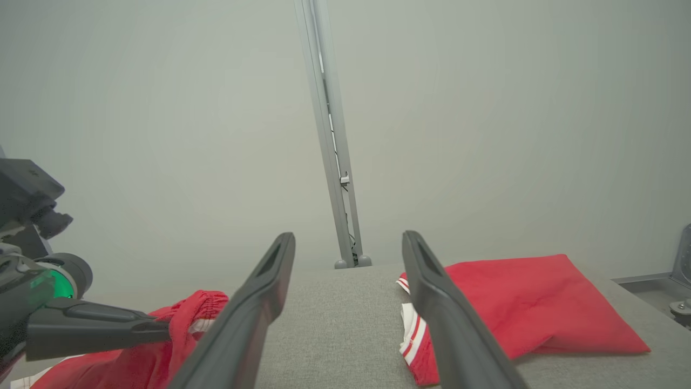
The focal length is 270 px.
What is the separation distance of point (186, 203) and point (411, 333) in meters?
0.721

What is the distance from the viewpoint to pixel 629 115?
0.602 m

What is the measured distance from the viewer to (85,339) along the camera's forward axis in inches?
5.70

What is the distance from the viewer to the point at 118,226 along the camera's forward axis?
30.52 inches

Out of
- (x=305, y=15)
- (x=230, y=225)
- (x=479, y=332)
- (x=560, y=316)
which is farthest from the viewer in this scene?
(x=230, y=225)

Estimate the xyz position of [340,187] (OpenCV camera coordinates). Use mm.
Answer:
(-10, -16, 734)

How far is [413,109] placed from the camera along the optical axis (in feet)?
2.195

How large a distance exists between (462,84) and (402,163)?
0.789ft

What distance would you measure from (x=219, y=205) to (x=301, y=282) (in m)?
0.426

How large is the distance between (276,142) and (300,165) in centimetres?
8.7

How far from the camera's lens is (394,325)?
1.018ft

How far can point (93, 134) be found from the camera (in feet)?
2.326

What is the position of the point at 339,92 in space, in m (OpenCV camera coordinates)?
(-0.012, -0.260, 0.677)

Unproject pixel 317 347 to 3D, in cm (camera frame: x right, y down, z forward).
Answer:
(-3.0, 17.5, 29.7)

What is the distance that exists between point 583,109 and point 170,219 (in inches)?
44.58

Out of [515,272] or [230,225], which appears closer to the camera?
[515,272]

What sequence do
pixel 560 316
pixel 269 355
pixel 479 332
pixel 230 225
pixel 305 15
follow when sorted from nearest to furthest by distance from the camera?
1. pixel 479 332
2. pixel 560 316
3. pixel 269 355
4. pixel 305 15
5. pixel 230 225

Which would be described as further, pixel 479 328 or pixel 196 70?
pixel 196 70

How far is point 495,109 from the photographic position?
2.114ft

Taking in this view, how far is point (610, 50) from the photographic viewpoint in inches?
22.59

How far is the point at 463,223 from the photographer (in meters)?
0.727

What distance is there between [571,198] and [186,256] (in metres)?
1.096
